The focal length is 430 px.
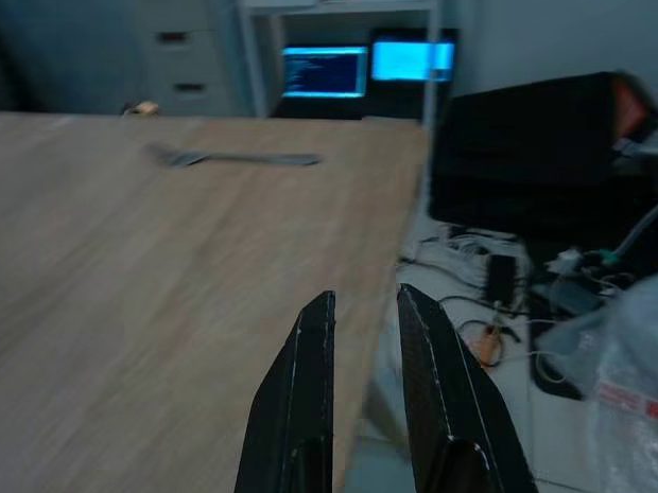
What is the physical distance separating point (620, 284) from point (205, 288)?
3.540ft

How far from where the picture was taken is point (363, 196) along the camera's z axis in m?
0.35

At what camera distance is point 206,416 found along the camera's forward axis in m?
0.22

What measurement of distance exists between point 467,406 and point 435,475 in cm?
1.2

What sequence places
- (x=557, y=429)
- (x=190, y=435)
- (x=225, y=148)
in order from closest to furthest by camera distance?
(x=190, y=435) → (x=225, y=148) → (x=557, y=429)

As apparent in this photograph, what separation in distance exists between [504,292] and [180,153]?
2.849 ft

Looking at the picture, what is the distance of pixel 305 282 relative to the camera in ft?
0.94

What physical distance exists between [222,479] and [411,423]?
154mm

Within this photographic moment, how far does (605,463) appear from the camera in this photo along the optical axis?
2.507ft

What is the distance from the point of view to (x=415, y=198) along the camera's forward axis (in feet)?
1.10

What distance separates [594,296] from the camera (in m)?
0.99

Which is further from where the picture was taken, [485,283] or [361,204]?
[485,283]

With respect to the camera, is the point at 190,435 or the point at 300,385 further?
the point at 190,435

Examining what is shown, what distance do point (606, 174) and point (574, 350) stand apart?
1.364 ft

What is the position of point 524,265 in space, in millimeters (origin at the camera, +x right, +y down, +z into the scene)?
(510, 50, 1124)

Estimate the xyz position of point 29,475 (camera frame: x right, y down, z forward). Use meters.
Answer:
(-0.147, 0.113, 0.213)

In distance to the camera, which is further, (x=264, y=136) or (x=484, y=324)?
(x=484, y=324)

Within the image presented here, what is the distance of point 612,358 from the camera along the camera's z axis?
818 mm

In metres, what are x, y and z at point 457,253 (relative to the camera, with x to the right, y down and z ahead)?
(0.357, 0.021, 1.198)

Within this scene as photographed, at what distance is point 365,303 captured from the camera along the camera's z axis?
0.27m

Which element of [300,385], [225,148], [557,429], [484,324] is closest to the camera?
[300,385]

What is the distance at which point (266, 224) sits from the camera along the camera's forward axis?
337 millimetres

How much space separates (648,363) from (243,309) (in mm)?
810
